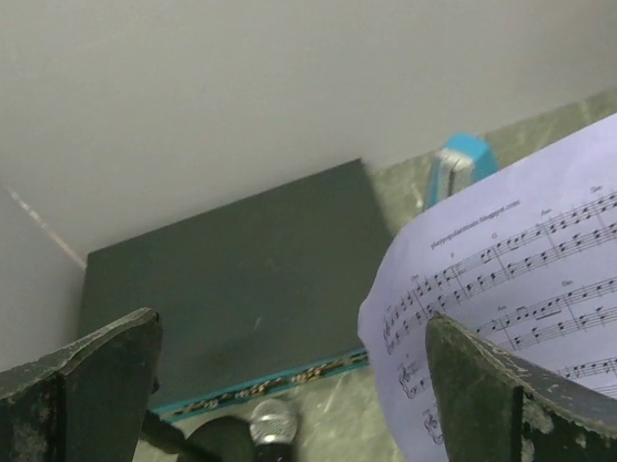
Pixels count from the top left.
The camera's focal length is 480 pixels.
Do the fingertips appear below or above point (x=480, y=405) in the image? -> above
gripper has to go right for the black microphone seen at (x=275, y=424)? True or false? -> false
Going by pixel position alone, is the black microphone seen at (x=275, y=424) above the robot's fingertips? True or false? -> false
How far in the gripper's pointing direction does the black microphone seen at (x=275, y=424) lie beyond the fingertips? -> 10.2 cm
